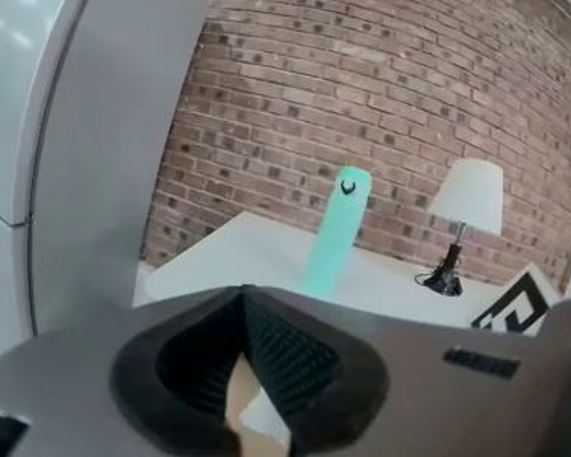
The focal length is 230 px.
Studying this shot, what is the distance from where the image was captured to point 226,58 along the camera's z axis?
687 millimetres

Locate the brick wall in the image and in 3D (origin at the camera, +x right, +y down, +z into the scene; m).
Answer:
[388,49], at (0.422, -0.637, 0.675)

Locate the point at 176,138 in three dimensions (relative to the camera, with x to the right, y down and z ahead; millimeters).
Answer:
(-420, -343, 766)

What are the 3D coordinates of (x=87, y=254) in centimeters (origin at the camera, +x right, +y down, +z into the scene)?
(-54.0, 10.3, 49.9)

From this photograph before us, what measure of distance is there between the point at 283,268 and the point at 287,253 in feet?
0.295

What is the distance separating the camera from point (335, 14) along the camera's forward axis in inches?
25.16

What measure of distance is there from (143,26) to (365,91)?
74.6 centimetres

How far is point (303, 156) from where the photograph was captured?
77.9 centimetres

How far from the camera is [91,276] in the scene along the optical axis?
21.48 inches

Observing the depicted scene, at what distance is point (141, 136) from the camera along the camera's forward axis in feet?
1.825

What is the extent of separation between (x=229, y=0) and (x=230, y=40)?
0.665 ft

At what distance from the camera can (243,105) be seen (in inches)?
28.92

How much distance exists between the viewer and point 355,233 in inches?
15.82

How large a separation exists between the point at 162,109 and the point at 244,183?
39.1 cm

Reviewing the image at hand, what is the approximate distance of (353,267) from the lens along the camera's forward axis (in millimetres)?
619

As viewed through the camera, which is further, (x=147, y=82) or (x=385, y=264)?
(x=385, y=264)

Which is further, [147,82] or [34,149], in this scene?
[147,82]

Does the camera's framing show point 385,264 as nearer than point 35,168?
No
